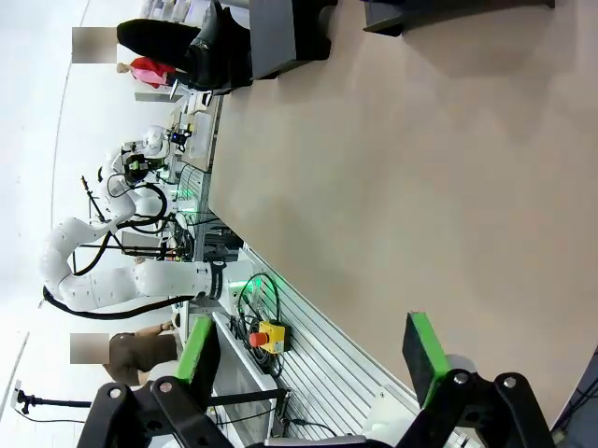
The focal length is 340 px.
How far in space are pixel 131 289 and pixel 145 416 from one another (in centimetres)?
98.3

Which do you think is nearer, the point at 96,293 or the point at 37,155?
the point at 96,293

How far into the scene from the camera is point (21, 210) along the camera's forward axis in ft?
13.022

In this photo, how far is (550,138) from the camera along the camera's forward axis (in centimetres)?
22.0

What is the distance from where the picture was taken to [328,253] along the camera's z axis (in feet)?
1.672

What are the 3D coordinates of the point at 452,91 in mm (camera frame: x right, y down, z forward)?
(162, -146, 312)

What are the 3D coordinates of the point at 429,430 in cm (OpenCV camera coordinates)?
(3.5, 5.4, 7.5)

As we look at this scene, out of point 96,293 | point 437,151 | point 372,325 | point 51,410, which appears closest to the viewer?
point 437,151

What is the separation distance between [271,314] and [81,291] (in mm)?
587

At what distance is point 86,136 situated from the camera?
439.6 cm

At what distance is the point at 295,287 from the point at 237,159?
48.8 cm

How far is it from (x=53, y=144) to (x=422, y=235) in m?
5.591

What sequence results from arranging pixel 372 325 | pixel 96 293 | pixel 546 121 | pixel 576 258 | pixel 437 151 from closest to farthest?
pixel 576 258 → pixel 546 121 → pixel 437 151 → pixel 372 325 → pixel 96 293

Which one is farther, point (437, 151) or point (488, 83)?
point (437, 151)

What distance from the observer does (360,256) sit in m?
0.442

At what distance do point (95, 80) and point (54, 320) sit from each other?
363.8cm

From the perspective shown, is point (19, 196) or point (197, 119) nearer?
point (197, 119)

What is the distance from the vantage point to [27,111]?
12.260 feet

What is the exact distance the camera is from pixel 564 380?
0.192 meters

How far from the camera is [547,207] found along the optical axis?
0.225 m

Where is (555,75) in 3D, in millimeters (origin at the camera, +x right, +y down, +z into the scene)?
(219, -133, 207)

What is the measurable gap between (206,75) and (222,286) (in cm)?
64.8

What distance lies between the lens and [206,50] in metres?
0.803
